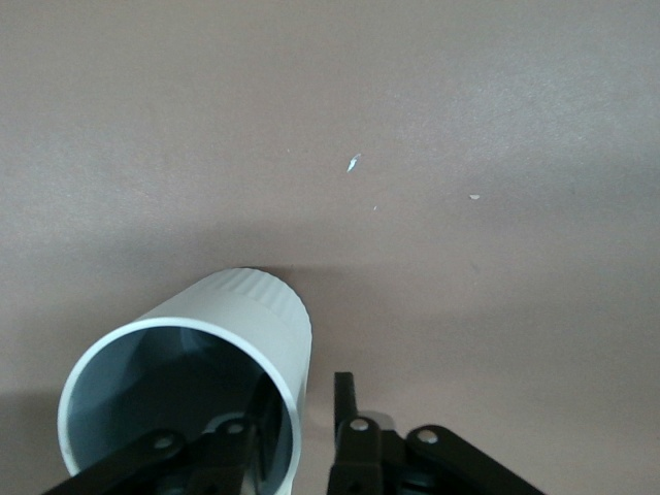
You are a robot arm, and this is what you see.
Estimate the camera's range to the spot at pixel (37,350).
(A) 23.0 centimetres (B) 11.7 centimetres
A
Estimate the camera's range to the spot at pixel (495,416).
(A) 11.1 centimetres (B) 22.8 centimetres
B
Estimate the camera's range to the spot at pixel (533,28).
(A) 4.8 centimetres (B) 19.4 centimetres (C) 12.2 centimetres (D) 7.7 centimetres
B
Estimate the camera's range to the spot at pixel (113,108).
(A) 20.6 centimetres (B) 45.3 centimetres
A
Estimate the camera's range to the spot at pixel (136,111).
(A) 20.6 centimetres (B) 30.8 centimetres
A
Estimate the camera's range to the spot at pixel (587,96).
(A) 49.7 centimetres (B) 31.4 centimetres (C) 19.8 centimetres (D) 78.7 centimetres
C
